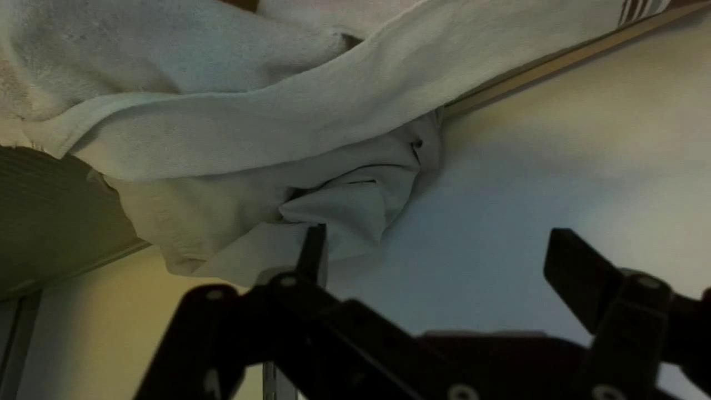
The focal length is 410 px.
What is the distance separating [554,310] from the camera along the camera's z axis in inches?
13.72

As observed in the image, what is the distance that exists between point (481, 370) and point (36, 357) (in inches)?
34.93

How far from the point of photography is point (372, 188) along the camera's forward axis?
15.46 inches

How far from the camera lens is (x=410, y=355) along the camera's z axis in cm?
7.9

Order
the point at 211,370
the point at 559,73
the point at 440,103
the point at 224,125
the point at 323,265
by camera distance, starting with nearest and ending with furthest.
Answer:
the point at 211,370 < the point at 323,265 < the point at 224,125 < the point at 440,103 < the point at 559,73

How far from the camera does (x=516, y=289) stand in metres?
0.370

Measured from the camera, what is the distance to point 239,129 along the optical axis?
0.293 meters

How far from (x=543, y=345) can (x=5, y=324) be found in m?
0.973

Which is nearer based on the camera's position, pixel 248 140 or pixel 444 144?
pixel 248 140

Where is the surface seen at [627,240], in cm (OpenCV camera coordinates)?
(22.6, 3.3, 34.2)

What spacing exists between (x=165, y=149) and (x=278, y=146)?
0.264ft

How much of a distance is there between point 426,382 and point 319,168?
1.035ft

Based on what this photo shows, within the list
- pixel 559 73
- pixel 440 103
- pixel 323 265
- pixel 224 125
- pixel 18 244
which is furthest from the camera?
pixel 18 244

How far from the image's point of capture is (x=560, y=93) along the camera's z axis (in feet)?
1.354

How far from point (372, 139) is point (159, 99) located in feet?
0.597

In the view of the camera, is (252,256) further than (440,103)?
Yes

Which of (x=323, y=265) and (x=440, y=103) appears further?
(x=440, y=103)

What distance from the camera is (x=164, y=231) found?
0.454 meters

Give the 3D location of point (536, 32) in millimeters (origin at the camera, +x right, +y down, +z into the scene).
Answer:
(138, -131, 314)

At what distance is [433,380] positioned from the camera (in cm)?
7.2

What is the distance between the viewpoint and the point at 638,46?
0.392 metres

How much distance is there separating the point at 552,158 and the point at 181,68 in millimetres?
334

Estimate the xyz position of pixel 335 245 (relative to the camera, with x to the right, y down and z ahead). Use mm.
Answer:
(-21, 41, 386)
